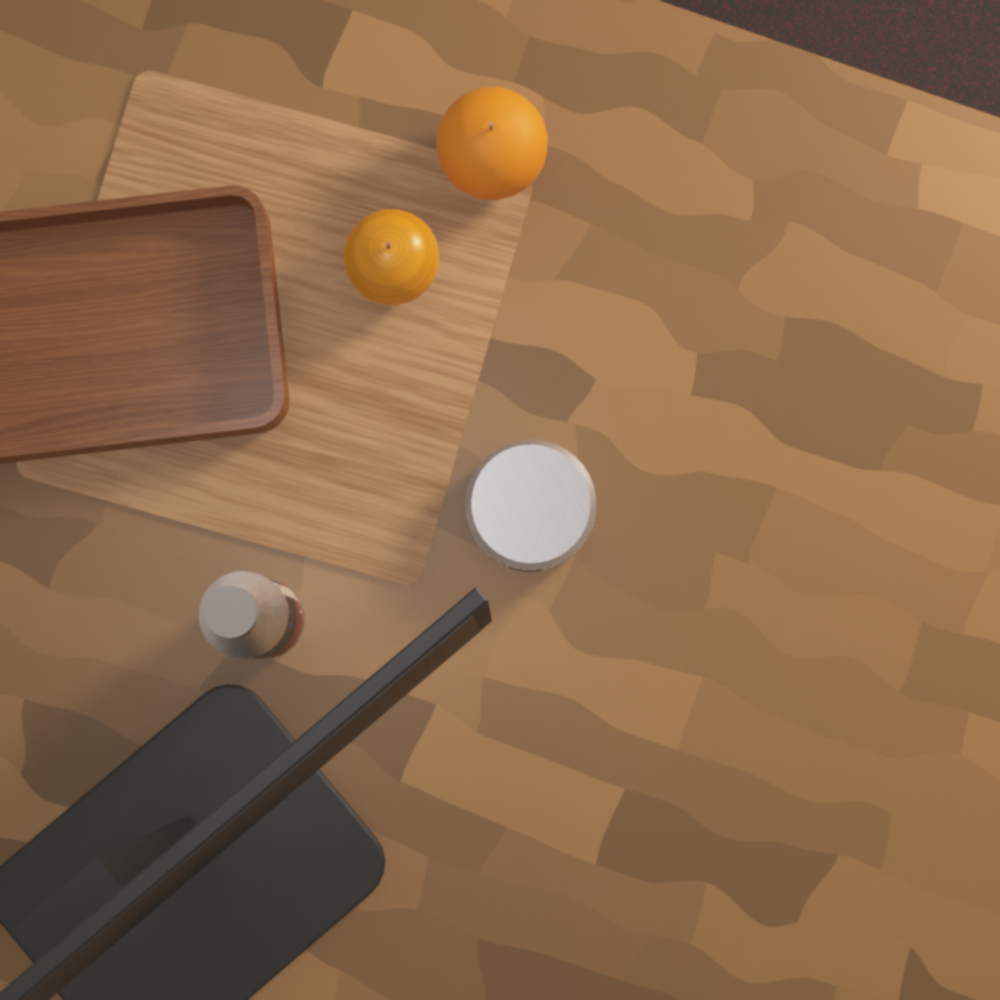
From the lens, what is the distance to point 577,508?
1172 millimetres

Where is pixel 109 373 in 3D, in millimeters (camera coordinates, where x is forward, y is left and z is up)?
(1211, 261, 84)

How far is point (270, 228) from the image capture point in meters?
1.22

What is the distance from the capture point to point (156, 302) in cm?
121.5

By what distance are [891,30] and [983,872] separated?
1.07 metres

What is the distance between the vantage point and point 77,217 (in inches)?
47.48

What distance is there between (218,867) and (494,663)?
0.729 feet

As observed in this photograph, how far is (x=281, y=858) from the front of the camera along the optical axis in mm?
1176

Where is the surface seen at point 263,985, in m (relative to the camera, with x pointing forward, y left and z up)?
(1.170, 0.153, -0.313)

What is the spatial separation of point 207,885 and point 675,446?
421 millimetres

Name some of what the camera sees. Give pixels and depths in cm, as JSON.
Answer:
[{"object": "can", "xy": [530, 505], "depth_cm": 117.2}]

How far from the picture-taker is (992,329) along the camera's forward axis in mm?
1219

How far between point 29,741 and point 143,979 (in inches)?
6.76

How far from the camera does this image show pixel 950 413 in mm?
1213

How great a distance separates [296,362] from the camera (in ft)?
3.98
